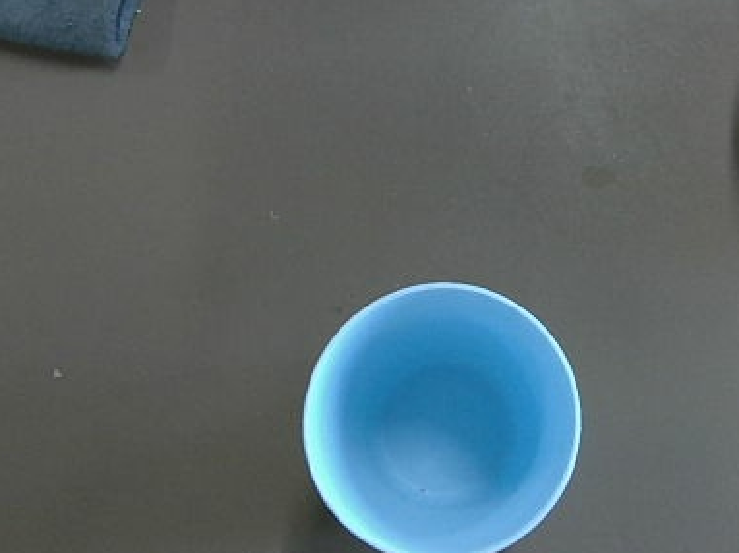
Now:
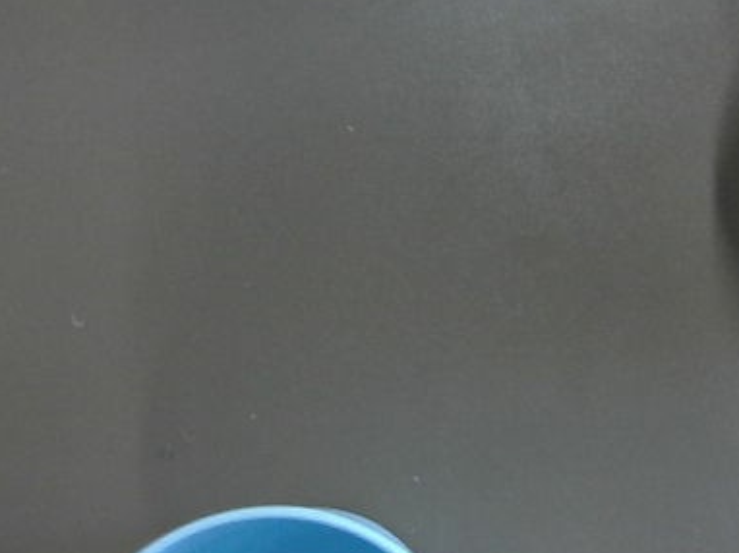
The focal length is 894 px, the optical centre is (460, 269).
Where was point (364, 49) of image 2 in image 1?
[480, 33]
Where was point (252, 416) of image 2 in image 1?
[396, 286]
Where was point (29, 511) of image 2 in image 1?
[239, 345]
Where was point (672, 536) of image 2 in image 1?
[696, 381]
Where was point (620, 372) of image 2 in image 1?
[660, 264]
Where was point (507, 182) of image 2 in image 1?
[581, 129]
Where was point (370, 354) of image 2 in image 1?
[480, 246]
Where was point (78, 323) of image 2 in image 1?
[274, 217]
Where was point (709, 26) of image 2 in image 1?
[729, 23]
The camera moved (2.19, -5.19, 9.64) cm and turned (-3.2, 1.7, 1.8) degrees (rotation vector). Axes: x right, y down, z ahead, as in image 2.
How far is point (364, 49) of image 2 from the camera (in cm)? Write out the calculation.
Match in image 1: (480, 33)
Lens distortion: small
With the camera's turn undone = (480, 33) rotated by (3.2, -1.7, -1.8) degrees = (445, -21)
Parallax in x = 445 - 364 = 81 px
Pixels from centre = 445 - 460 = -15 px
Depth = (focal length · move right - pixels from centre · move ahead) / parallax = (894 · 2.19 - (-15) · 9.64) / 81 = (1957.86 - (-144.6)) / 81 = 2102.46 / 81 = 26.0 cm
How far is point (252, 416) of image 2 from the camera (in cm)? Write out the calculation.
Match in image 1: (396, 286)
Lens distortion: small
With the camera's turn undone = (396, 286) rotated by (3.2, -1.7, -1.8) degrees = (369, 238)
Parallax in y = 238 - 416 = -178 px
Pixels from centre = 238 - 269 = -31 px
Depth = (focal length · move down - pixels from centre · move ahead) / parallax = (894 · (-5.19) - (-31) · 9.64) / (-178) = (-4639.86 - (-298.84)) / (-178) = -4341.02 / (-178) = 24.4 cm
